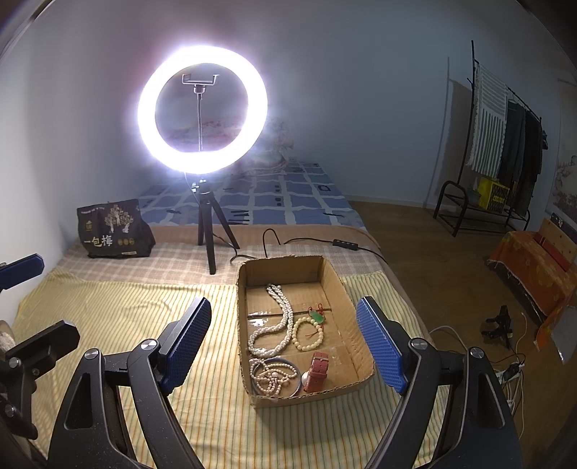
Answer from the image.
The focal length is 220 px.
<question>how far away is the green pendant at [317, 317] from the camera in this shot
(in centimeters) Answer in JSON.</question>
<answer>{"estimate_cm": 36.9}</answer>
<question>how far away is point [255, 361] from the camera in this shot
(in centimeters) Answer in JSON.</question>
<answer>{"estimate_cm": 29.5}</answer>
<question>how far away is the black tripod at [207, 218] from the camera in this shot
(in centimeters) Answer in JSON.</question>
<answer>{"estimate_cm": 46.4}</answer>
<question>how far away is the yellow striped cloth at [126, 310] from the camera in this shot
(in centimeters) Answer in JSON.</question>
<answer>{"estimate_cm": 34.9}</answer>
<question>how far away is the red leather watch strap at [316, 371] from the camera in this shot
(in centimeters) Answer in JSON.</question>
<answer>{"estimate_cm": 23.3}</answer>
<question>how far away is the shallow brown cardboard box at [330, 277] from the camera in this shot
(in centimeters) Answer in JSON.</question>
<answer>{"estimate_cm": 40.8}</answer>
